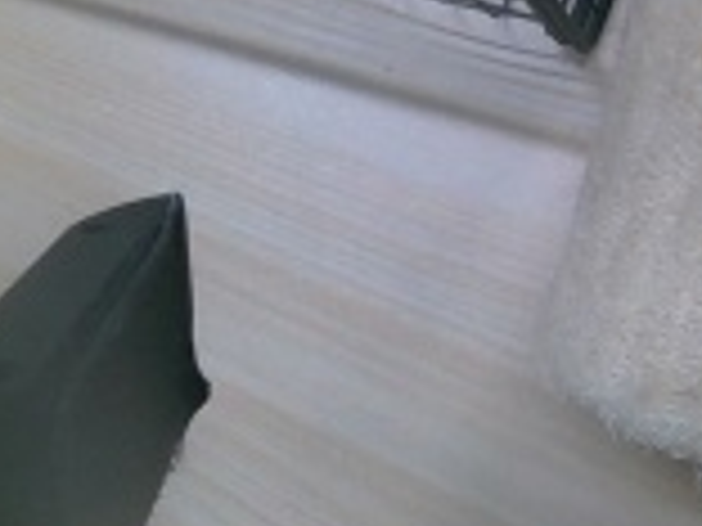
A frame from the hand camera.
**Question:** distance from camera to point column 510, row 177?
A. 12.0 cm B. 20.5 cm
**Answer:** B.

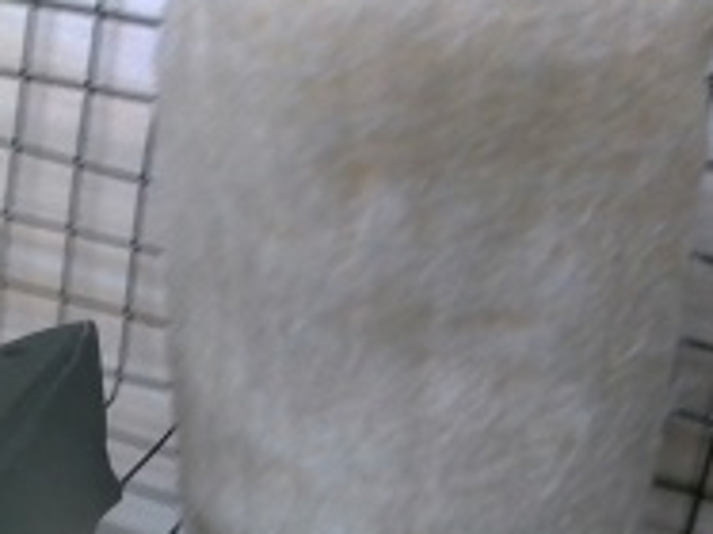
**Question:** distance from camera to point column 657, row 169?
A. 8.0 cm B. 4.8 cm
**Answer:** A.

